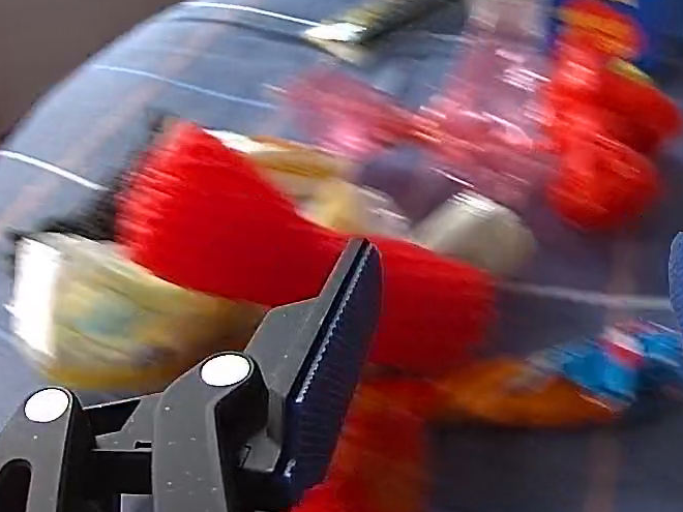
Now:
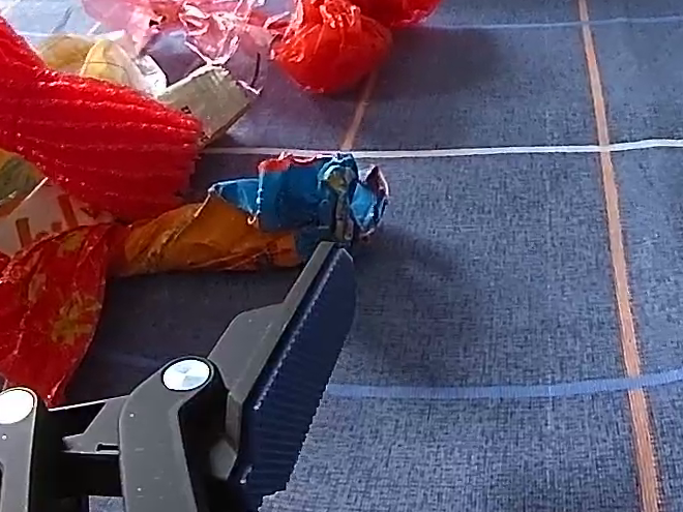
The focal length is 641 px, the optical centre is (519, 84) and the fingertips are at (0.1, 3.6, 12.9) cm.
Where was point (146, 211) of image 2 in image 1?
[448, 367]
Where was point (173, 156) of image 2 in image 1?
[481, 318]
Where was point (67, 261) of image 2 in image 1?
[385, 429]
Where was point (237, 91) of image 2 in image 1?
[524, 237]
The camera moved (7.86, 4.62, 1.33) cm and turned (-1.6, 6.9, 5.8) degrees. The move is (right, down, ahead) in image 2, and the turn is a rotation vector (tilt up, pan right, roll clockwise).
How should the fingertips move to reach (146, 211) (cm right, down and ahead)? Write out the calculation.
Same point in image 1: (448, 367)
Lens distortion: too large to triangulate
Estimated depth ≈ 16.5 cm
Right of the camera ≈ -11.1 cm
Down from the camera ≈ 3.8 cm
From the fingertips = (right, down, depth) - fingertips = (-11.1, 3.8, 16.5) - (0.1, 3.6, 12.9) = (-11.2, 0.2, 3.6) cm
Between the fingers? no
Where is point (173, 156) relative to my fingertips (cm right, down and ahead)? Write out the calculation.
Same point in image 1: (481, 318)
Lens distortion: too large to triangulate
Estimated depth ≈ 17.1 cm
Right of the camera ≈ -10.4 cm
Down from the camera ≈ 2.2 cm
From the fingertips = (right, down, depth) - fingertips = (-10.4, 2.2, 17.1) - (0.1, 3.6, 12.9) = (-10.5, -1.4, 4.2) cm
Between the fingers? no
